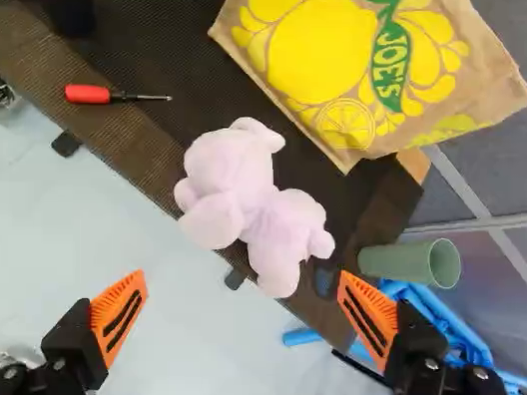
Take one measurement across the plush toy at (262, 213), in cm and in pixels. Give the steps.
Actual size ≈ 23.3 cm
Opposite edges: (192, 143), (307, 258)
Size in pixels = √((307 - 192)² + (258 - 143)²) = 163 px
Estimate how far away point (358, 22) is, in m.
0.376
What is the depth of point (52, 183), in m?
0.869
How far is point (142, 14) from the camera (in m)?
0.437
